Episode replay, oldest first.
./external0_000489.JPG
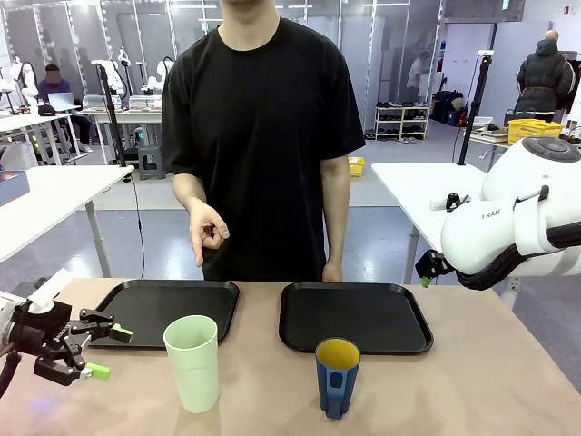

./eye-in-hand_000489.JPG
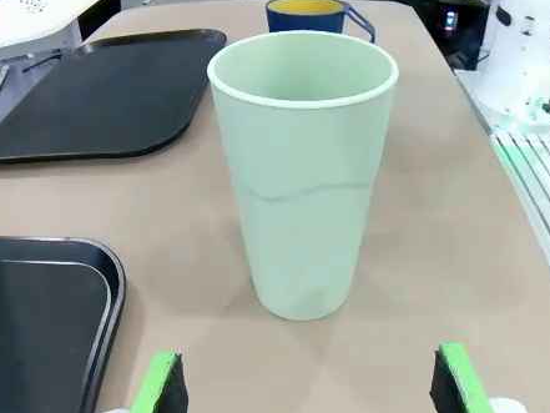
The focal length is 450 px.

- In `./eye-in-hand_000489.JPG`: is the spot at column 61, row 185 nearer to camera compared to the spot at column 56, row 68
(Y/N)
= Y
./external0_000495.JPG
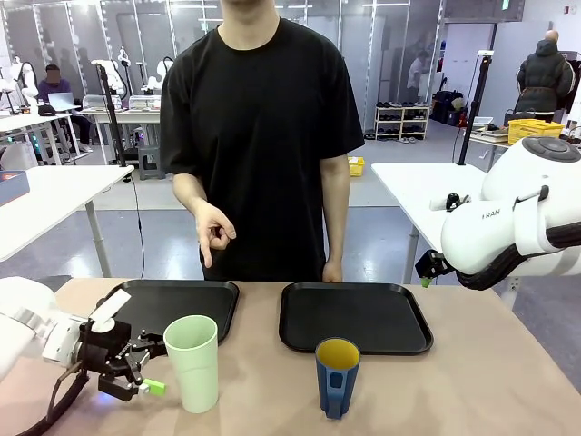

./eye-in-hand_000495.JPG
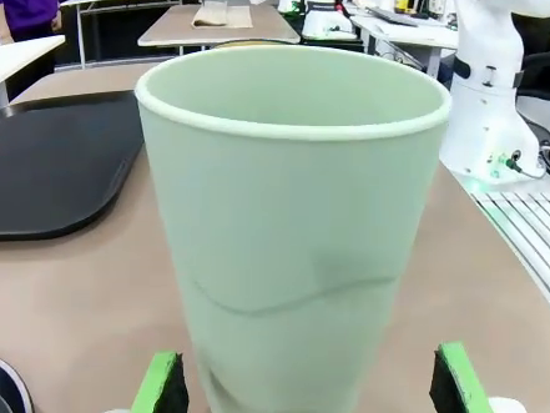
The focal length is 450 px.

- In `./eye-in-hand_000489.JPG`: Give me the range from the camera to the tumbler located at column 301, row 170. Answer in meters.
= 0.197
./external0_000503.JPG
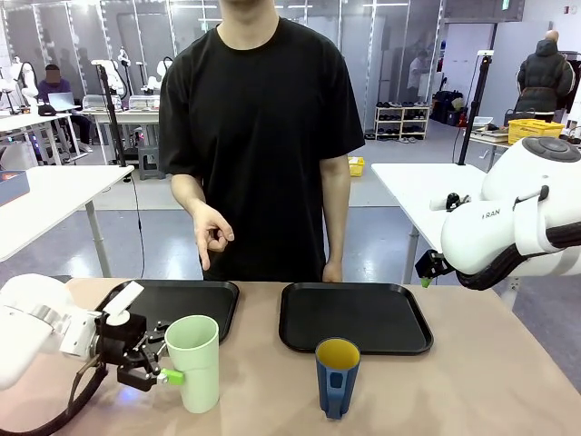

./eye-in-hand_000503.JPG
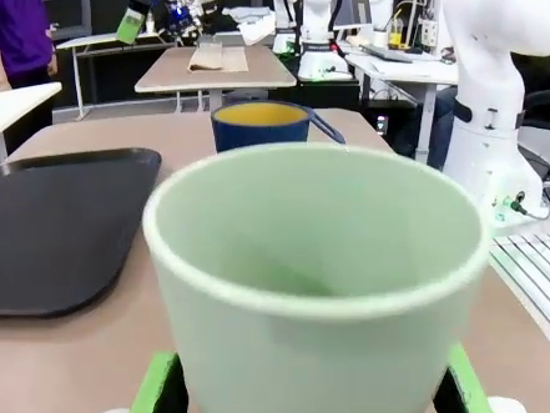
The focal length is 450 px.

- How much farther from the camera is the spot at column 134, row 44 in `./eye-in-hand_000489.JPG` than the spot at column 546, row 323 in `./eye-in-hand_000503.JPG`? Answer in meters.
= 0.191
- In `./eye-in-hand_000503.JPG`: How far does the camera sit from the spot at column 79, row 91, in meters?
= 4.130
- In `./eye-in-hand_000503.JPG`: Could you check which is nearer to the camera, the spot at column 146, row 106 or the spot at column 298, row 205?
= spot at column 298, row 205
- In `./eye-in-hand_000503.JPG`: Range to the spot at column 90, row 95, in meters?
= 4.273
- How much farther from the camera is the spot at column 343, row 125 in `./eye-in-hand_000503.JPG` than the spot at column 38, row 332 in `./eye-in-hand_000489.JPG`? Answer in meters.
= 0.451
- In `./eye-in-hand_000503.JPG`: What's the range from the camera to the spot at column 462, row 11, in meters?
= 0.627
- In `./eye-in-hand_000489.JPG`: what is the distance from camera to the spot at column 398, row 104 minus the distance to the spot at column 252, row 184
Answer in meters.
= 0.281
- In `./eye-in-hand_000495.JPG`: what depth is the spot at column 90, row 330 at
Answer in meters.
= 0.247
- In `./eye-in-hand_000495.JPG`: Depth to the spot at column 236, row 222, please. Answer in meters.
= 0.100
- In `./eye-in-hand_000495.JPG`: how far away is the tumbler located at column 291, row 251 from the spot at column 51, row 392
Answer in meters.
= 0.183
